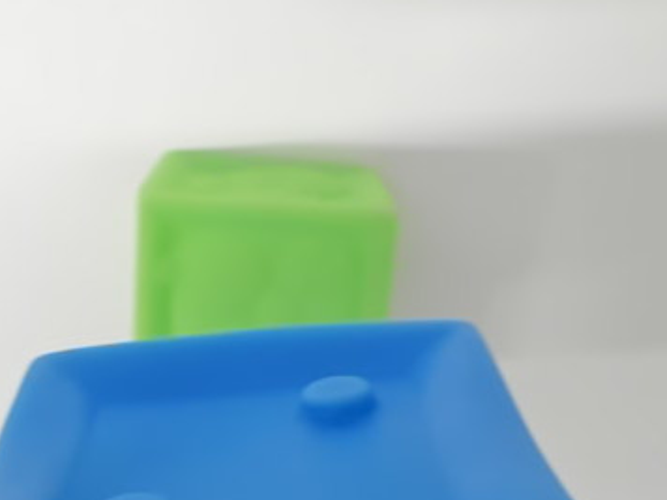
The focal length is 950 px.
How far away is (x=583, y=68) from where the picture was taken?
0.241m

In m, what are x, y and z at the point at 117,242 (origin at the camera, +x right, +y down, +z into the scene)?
(-0.056, -0.002, 0.244)

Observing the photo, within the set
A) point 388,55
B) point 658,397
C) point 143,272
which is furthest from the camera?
point 658,397

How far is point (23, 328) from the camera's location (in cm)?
24.7

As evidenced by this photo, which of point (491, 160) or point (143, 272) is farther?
point (491, 160)

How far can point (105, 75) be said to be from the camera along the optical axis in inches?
9.20

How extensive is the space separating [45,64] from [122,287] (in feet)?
0.193

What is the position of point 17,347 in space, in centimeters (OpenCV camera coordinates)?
(-8.4, 2.6, 24.8)

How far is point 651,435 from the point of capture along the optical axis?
26.5 cm

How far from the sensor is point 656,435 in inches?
10.44

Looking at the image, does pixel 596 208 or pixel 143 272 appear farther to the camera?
pixel 596 208

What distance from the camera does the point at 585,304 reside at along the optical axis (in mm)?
255

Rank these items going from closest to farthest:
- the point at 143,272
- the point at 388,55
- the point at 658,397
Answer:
1. the point at 143,272
2. the point at 388,55
3. the point at 658,397

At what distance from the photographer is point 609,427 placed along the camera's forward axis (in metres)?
0.264

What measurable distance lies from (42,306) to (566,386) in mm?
142

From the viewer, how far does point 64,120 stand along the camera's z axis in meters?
0.236

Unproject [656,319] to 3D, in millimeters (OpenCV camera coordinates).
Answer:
(85, 19, 257)

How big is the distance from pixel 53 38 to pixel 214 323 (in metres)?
0.086

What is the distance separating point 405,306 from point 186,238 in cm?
7.9

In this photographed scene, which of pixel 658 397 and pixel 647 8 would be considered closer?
pixel 647 8

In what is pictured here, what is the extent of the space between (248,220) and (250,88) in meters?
0.056

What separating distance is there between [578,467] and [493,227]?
0.241 feet

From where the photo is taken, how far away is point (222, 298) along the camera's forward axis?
7.73 inches
